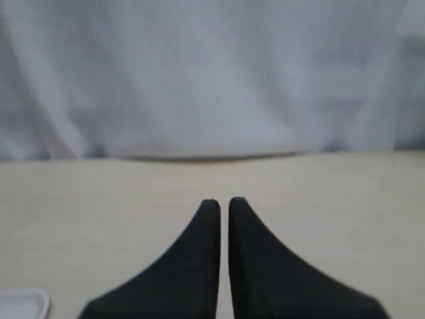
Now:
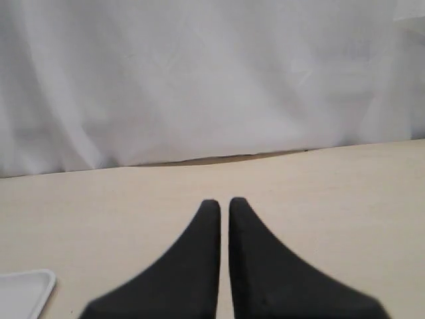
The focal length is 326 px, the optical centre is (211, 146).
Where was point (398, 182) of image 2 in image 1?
[377, 202]
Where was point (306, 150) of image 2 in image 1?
[294, 154]
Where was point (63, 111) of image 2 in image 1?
[47, 101]
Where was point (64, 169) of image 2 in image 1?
[48, 157]
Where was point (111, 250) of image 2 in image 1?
[101, 261]
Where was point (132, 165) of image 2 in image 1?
[119, 157]
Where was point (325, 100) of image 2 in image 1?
[317, 109]
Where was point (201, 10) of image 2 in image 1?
[200, 13]
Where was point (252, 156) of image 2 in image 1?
[241, 157]
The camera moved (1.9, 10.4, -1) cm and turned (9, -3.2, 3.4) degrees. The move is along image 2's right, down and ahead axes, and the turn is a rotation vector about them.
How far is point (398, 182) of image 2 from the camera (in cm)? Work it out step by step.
Match in image 1: (377, 202)
Lens distortion: small
With the camera's turn undone = (377, 202) rotated by (-9, 3.2, -3.4) degrees = (413, 248)
Shift in y = 248 - 182 = 66 px
Pixels from centre = 248 - 146 = 102 px
Depth = (focal length × move down - pixels from centre × move ahead) / shift = (326 × 10.4 - 102 × (-1)) / 66 = (3390.4 - (-102)) / 66 = 3492.4 / 66 = 52.9 cm
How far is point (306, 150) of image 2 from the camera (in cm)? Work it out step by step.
Match in image 1: (294, 154)
Lens distortion: small
With the camera's turn undone = (294, 154) rotated by (-9, 3.2, -3.4) degrees = (317, 201)
Shift in y = 201 - 150 = 51 px
Pixels from centre = 201 - 146 = 55 px
Depth = (focal length × move down - pixels from centre × move ahead) / shift = (326 × 10.4 - 55 × (-1)) / 51 = (3390.4 - (-55)) / 51 = 3445.4 / 51 = 67.6 cm
